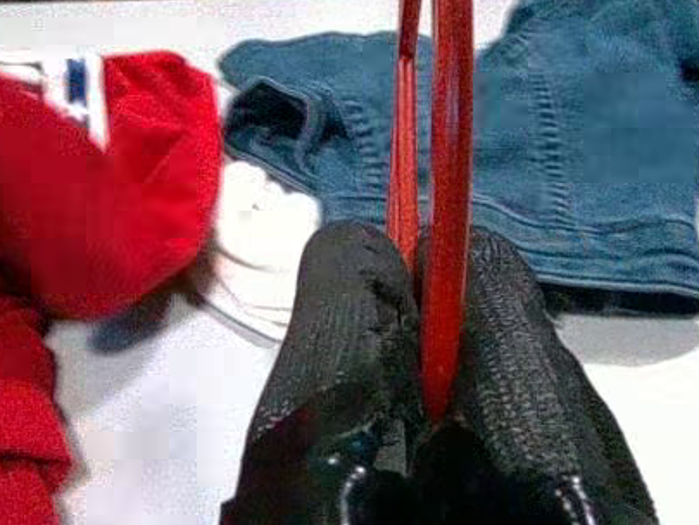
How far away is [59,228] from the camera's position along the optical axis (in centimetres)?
22.2

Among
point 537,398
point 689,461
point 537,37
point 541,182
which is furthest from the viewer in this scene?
point 537,37

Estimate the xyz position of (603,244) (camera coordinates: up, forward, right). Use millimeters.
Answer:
(8, 285, 103)

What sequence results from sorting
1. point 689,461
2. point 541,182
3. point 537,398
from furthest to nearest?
point 541,182 → point 689,461 → point 537,398

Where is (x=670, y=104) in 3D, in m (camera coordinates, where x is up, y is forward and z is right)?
(0.077, 0.335, 0.156)

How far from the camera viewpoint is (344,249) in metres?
0.08

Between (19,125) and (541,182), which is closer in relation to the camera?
(19,125)

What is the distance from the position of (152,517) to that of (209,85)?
23.9 centimetres

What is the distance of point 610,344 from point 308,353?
0.24 m

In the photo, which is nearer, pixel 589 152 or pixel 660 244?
pixel 660 244

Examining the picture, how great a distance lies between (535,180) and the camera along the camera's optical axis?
12.78 inches

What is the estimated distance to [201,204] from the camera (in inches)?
11.08

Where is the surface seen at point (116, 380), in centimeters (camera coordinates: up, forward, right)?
(-4.2, 26.2, -8.5)

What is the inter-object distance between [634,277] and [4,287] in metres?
0.23

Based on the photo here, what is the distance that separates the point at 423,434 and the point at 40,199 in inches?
7.23

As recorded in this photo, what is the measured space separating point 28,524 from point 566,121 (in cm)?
27.9

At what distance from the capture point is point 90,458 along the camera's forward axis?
0.23m

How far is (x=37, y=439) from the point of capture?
0.699 feet

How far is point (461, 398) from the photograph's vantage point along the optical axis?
0.208 feet

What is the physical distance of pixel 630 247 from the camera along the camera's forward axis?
0.28 m

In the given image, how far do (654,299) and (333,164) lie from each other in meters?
0.15

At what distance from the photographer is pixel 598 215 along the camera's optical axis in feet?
0.99

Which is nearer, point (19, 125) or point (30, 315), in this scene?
point (19, 125)
